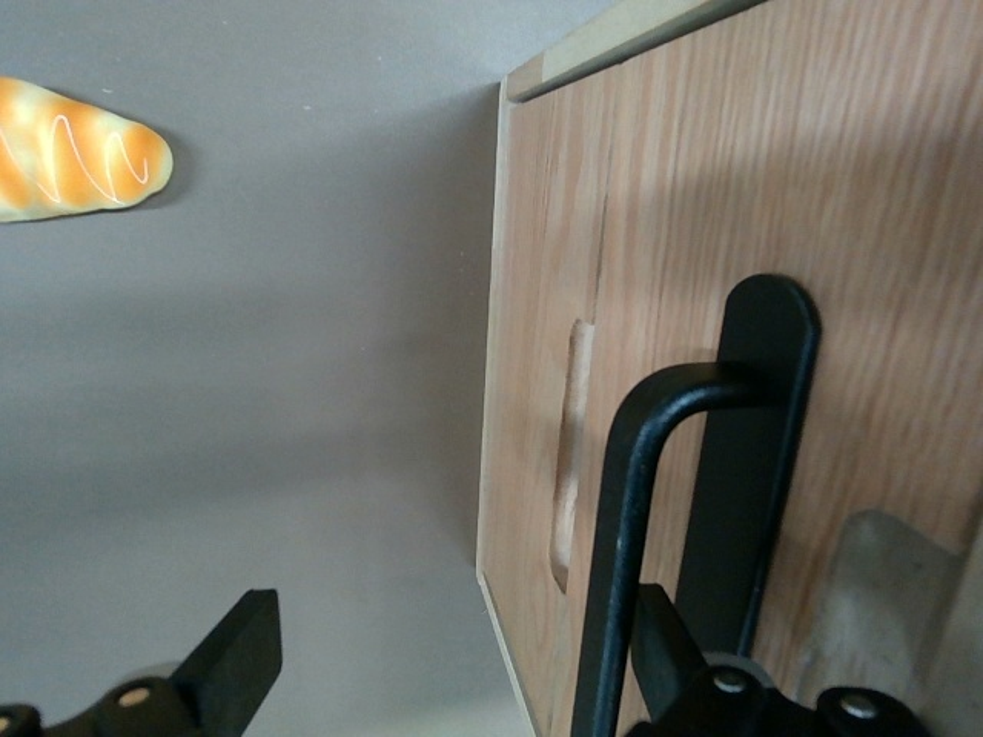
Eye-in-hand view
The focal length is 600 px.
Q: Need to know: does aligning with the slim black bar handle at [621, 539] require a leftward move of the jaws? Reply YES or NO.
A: NO.
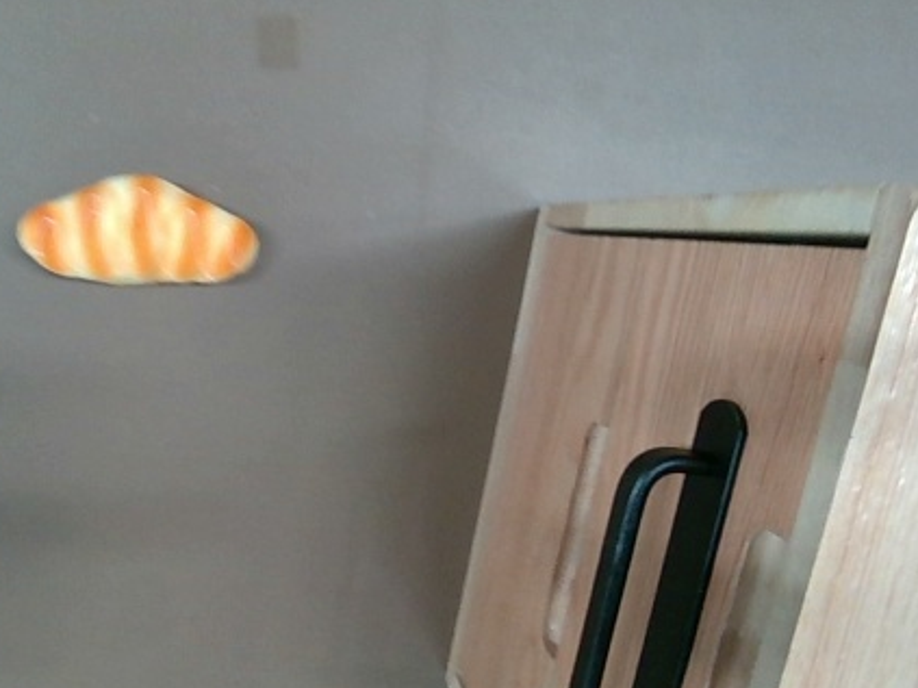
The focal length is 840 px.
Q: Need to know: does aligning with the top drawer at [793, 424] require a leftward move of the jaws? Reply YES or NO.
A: NO.
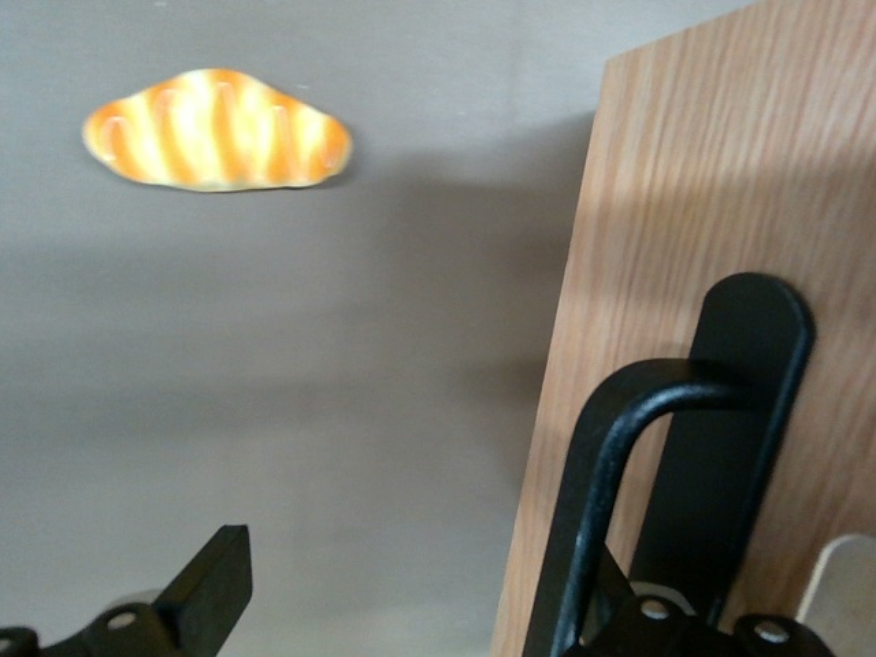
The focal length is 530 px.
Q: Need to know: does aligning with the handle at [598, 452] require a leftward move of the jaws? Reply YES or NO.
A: NO.
